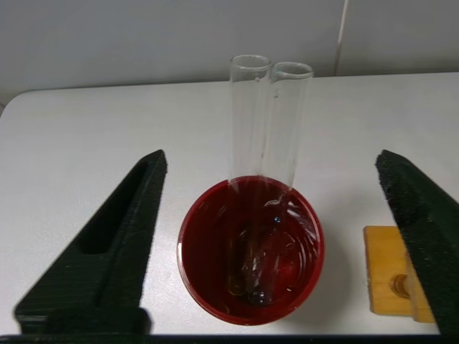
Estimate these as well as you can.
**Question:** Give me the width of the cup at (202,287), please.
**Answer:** 8.1 cm

